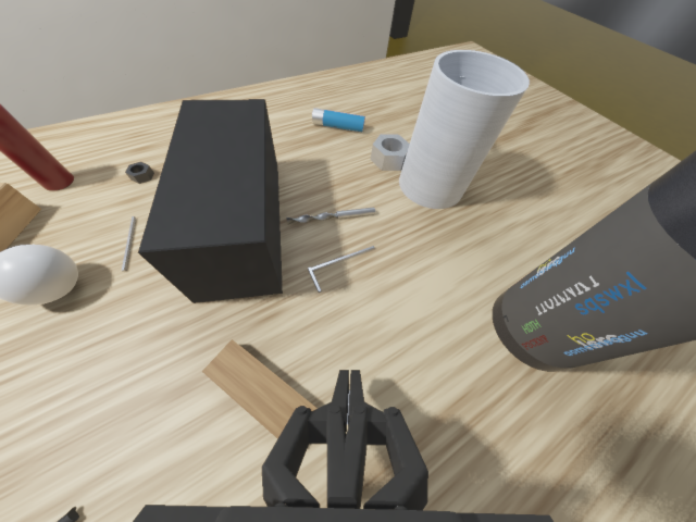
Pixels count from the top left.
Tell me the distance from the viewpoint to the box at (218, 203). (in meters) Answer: 0.167 meters
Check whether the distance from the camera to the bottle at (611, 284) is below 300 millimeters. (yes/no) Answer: Yes
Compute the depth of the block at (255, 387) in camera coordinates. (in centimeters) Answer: 16.8 centimeters
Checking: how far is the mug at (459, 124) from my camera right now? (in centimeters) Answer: 20.4 centimeters
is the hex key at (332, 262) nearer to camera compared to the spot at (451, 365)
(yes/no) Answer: No
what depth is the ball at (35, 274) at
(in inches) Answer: 6.9 inches
